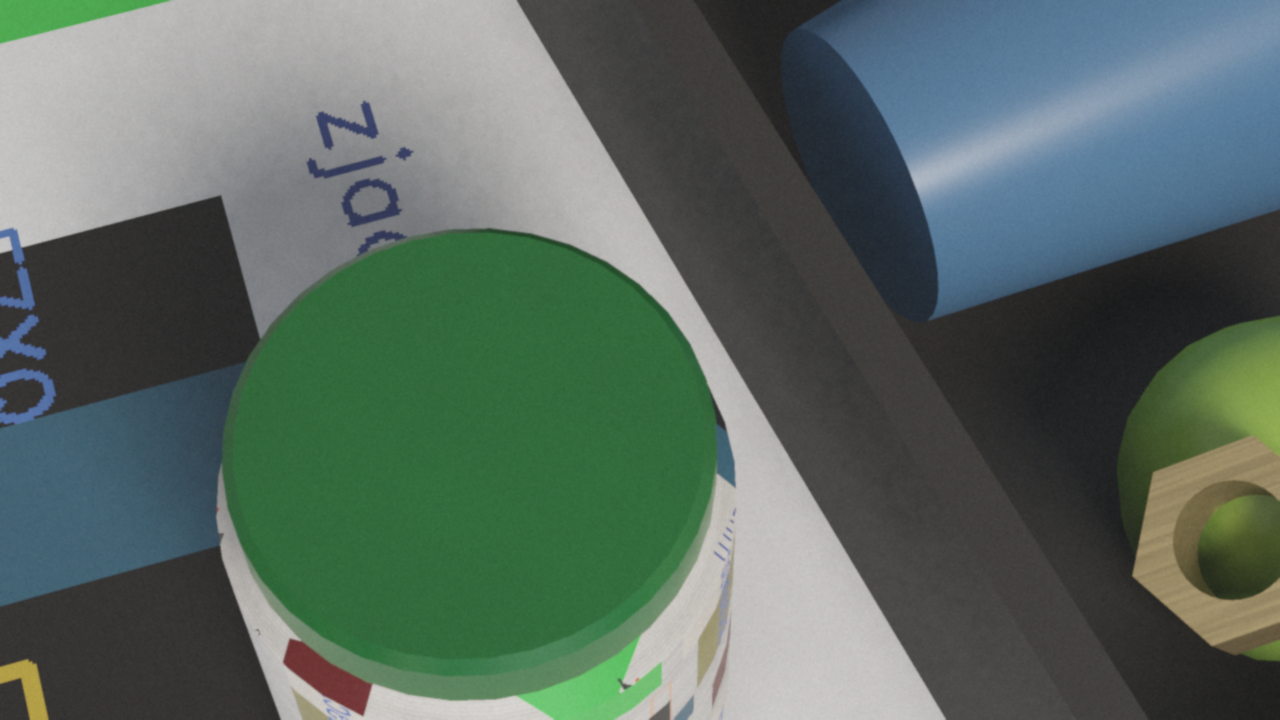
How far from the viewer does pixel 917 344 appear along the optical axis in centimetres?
57.7

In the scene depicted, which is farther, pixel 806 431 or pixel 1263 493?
pixel 806 431

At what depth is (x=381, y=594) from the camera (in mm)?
432

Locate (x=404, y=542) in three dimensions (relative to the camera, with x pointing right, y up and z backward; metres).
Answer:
(-0.037, -0.029, -0.436)

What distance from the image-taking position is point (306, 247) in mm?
593

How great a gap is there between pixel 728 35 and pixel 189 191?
122 millimetres

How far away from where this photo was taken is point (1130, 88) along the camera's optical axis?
517 millimetres

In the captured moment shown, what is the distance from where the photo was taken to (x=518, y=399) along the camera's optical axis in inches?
17.60

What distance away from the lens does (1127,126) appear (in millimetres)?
519

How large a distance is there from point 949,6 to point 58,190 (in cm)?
20.1

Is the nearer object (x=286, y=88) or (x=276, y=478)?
(x=276, y=478)

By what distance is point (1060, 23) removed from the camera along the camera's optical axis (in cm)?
51.7

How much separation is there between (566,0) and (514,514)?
17.1 centimetres

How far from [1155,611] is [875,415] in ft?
0.292

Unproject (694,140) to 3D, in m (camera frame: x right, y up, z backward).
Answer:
(0.010, 0.042, -0.531)

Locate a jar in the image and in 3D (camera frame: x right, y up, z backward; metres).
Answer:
[480,492], at (-0.025, -0.021, -0.440)

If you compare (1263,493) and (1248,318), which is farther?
(1248,318)

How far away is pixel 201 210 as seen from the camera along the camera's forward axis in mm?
597
